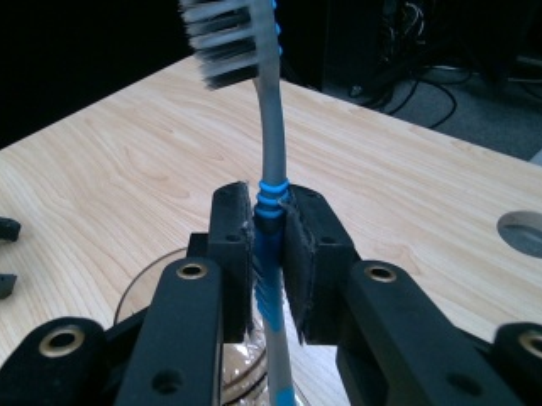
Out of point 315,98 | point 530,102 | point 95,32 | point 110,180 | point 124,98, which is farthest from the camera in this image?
point 530,102

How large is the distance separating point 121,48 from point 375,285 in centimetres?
83.7

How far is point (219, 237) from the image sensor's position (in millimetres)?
79

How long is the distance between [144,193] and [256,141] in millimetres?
141

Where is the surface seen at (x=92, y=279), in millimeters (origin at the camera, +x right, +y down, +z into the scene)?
(-155, 67, 304)

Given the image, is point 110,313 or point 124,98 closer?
point 110,313

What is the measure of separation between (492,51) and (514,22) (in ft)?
0.530

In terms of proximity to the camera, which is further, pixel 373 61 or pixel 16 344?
pixel 373 61

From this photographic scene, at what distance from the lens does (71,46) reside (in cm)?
69.1

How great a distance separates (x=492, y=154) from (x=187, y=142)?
323 millimetres

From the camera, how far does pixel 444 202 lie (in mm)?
339

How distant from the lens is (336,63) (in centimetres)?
178.6

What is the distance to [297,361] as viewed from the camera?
24.5 centimetres

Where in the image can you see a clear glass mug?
(151, 283)

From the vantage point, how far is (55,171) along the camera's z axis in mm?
423

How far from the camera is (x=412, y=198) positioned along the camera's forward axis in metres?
0.345

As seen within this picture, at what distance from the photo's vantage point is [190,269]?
0.073 m

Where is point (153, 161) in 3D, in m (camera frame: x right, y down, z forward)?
(-0.138, -0.048, 0.418)
